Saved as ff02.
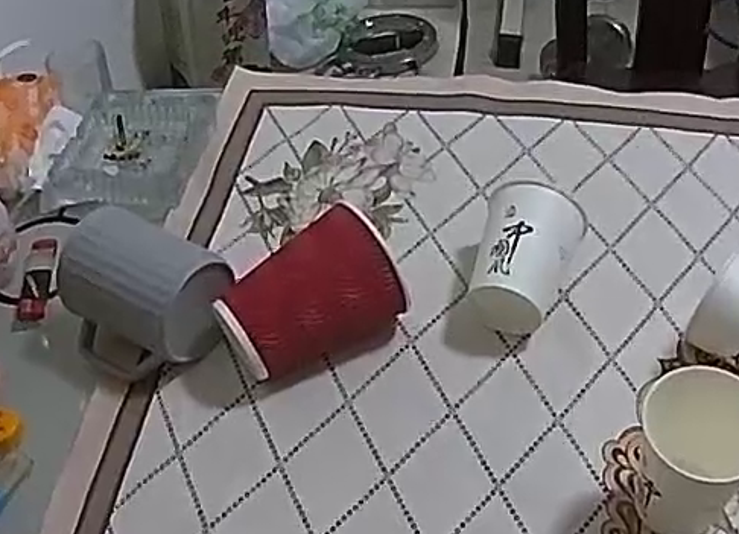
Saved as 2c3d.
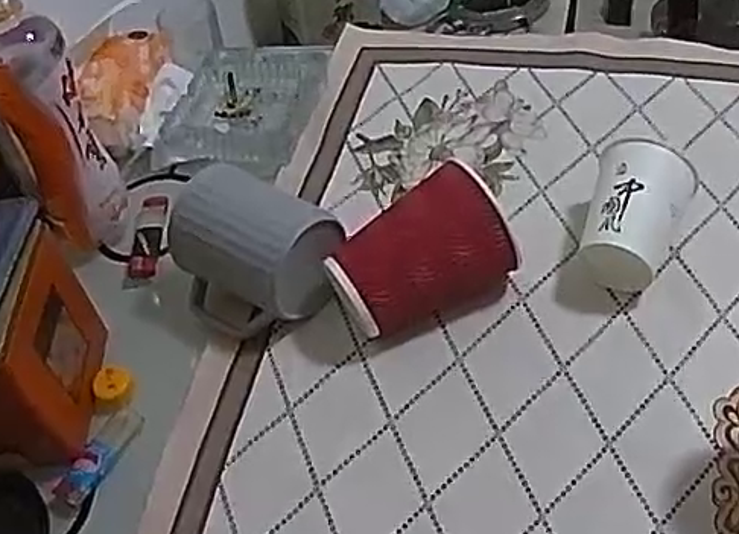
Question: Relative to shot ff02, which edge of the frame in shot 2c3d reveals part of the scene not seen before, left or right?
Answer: Left.

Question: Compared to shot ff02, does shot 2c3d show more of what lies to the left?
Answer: Yes.

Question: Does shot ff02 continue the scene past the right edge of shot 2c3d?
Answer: Yes.

